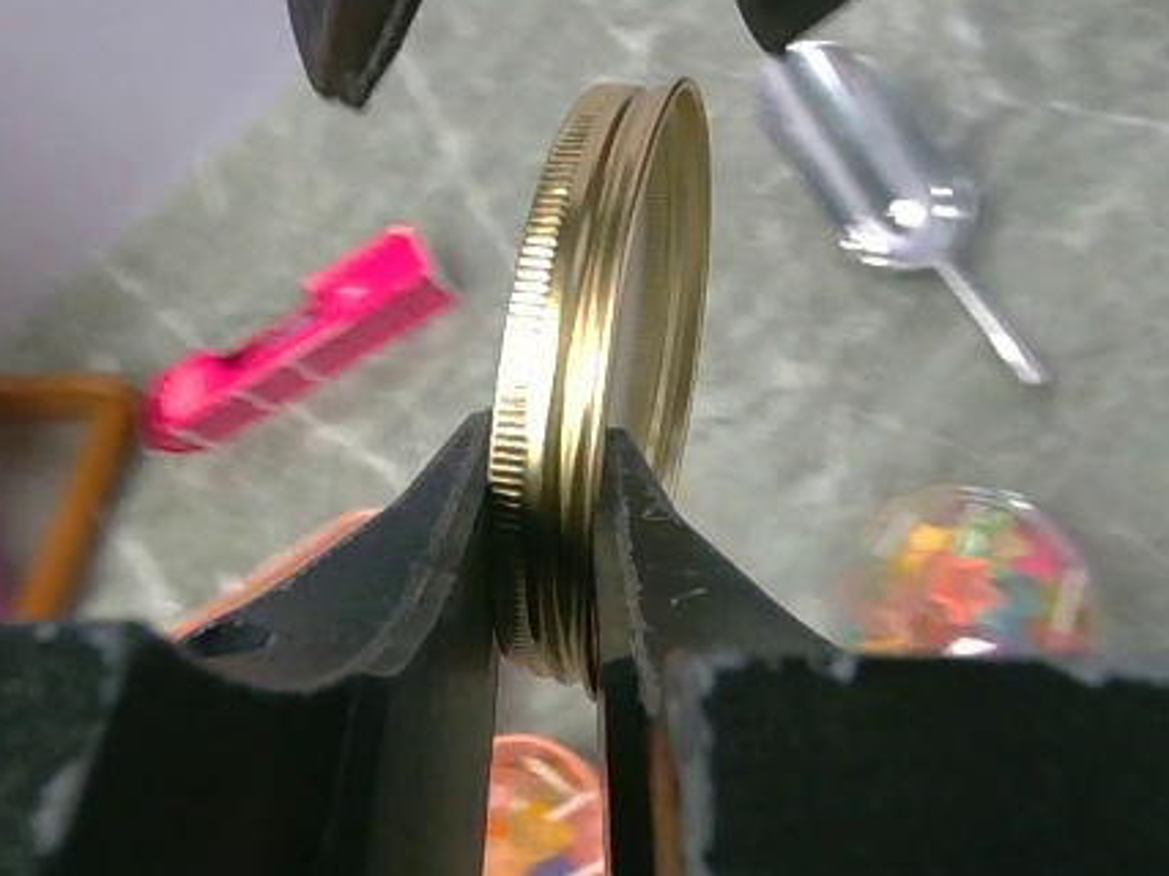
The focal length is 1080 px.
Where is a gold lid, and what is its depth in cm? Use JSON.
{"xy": [617, 234], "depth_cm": 12.0}
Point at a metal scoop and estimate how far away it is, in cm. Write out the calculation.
Pixel: (896, 198)
Edge pixels: (861, 259), (964, 174)
Span in pixels = √((964 − 861)² + (259 − 174)²) = 134 px
Real span ≈ 6.2 cm
Distance = focal length × real span ÷ span in pixels = 1080 × 6.2 ÷ 134 = 50.0 cm
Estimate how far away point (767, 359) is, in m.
0.47
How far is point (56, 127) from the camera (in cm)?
63.8
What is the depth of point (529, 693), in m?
0.43
